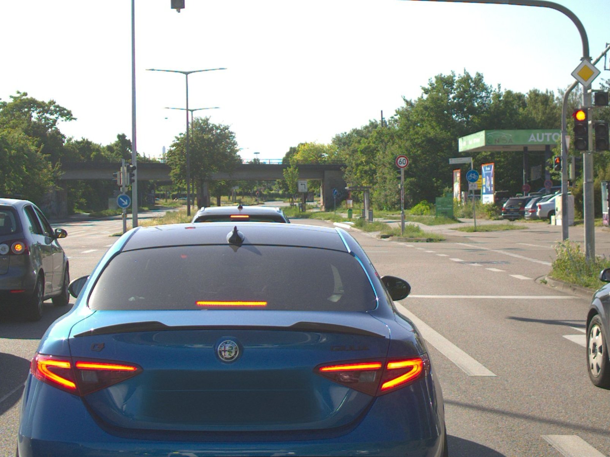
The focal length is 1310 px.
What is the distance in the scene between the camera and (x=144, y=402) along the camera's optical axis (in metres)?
5.04

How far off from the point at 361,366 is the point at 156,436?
84 centimetres

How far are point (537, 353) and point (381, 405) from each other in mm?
8934

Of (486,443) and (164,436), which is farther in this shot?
(486,443)

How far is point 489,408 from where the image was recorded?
32.6ft

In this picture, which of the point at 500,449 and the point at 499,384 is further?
the point at 499,384

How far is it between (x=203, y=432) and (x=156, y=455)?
0.67 feet

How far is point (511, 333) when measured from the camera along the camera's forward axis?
15871mm

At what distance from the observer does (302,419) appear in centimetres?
504

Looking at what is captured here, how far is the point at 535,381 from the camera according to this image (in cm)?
1149

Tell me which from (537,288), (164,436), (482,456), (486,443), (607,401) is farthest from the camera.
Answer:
(537,288)

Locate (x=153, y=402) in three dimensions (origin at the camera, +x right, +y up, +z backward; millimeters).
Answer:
(-583, -664, -5013)

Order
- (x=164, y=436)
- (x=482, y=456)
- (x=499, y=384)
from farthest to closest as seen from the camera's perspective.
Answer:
(x=499, y=384), (x=482, y=456), (x=164, y=436)

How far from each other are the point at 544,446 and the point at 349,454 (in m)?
3.78

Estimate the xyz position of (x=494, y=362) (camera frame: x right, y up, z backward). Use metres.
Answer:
(1.85, -1.30, -12.81)

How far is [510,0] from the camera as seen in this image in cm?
2511

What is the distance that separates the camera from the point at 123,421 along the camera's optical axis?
5.01m

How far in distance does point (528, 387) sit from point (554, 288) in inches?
502

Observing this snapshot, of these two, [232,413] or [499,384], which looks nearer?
[232,413]

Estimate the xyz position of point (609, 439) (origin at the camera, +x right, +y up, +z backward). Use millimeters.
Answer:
(2014, -1384, -8666)

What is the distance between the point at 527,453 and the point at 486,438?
49 cm

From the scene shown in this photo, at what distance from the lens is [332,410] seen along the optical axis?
5.07 meters

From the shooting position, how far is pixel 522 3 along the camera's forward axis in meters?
25.1
